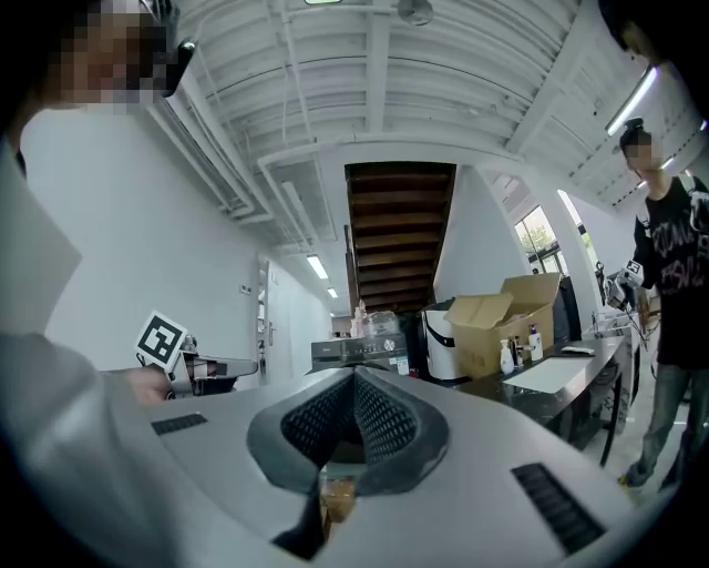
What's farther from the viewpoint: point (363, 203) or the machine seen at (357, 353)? Point (363, 203).
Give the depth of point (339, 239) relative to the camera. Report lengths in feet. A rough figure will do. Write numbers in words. Nine feet.
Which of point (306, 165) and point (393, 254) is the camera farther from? Point (393, 254).
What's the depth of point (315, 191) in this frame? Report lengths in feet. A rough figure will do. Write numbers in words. Six feet.
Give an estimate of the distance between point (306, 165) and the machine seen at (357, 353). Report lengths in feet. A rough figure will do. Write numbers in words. Six feet.
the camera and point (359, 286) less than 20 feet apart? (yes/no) Yes.
